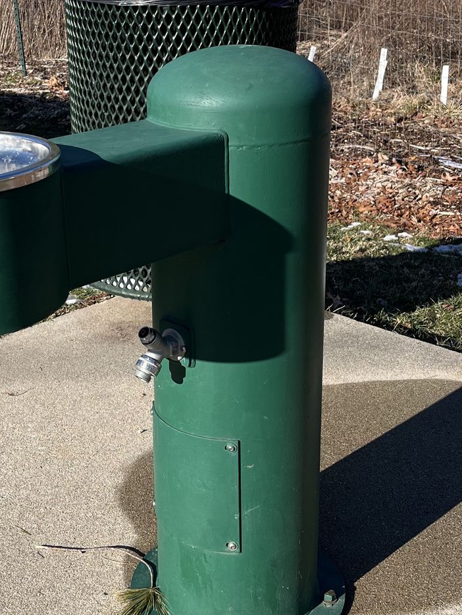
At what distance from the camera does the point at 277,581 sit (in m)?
2.41

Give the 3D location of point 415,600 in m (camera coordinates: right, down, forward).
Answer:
(0.47, 0.75, 2.63)

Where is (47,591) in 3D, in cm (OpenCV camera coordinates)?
(-49, 75, 265)

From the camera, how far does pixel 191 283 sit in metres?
2.12

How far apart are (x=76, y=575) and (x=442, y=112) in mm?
6121

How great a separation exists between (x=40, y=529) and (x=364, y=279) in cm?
235

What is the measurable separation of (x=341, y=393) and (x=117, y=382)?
2.73 feet

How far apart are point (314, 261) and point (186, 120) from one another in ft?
1.44

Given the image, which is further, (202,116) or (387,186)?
(387,186)

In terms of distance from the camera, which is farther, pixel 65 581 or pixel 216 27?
pixel 216 27

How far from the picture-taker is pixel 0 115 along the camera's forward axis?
8269 mm

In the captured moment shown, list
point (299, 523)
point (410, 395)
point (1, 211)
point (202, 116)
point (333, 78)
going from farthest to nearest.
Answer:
point (333, 78) → point (410, 395) → point (299, 523) → point (202, 116) → point (1, 211)

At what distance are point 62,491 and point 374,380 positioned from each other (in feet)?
4.18

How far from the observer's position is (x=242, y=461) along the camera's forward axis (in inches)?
89.2

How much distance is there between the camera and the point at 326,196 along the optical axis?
2154mm

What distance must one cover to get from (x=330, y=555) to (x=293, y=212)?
1131mm

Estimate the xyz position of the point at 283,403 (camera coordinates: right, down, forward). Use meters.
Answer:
(0.11, 0.21, 2.24)

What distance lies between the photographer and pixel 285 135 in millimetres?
1990

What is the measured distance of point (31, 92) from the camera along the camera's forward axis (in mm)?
9124

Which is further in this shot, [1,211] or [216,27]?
[216,27]

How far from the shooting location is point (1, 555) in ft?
9.12

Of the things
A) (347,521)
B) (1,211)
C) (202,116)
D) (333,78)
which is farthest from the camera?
(333,78)

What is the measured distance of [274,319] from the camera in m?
2.15
